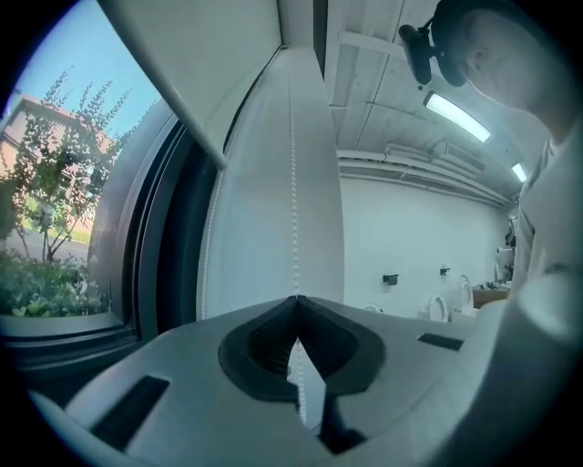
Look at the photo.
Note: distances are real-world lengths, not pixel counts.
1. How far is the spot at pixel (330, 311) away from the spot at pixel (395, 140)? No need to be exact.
228 cm
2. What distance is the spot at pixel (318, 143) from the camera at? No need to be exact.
22 cm
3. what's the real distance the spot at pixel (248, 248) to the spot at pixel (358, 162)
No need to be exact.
185 cm
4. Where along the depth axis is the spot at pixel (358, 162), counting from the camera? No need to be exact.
155 cm
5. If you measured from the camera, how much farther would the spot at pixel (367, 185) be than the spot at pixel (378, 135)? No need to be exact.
42 cm
